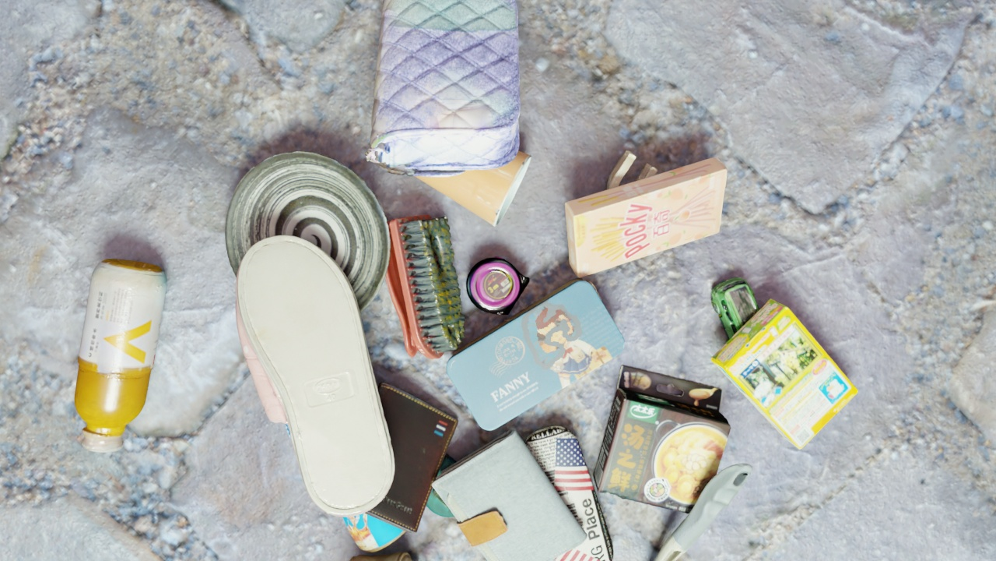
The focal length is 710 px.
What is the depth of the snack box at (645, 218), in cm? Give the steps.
Edges: (567, 240), (725, 189)
Actual size ~ 16.3 cm
Size in pixels = sqrt((725 - 567)**2 + (240 - 189)**2) = 166 px
Depth = focal length * actual size / size in pixels = 710 * 16.3 / 166 = 69.7 cm
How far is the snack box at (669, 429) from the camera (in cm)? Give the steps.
Edges: (679, 378), (647, 504)
Actual size ~ 13.4 cm
Size in pixels = sqrt((679 - 647)**2 + (504 - 378)**2) = 130 px
Depth = focal length * actual size / size in pixels = 710 * 13.4 / 130 = 73.2 cm
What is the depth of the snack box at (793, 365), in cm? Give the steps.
Edges: (741, 327), (832, 418)
Actual size ~ 13.0 cm
Size in pixels = sqrt((832 - 741)**2 + (418 - 327)**2) = 129 px
Depth = focal length * actual size / size in pixels = 710 * 13.0 / 129 = 71.6 cm
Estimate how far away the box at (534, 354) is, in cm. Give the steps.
Edges: (462, 399), (607, 311)
Actual size ~ 17.2 cm
Size in pixels = sqrt((607 - 462)**2 + (399 - 311)**2) = 170 px
Depth = focal length * actual size / size in pixels = 710 * 17.2 / 170 = 71.8 cm
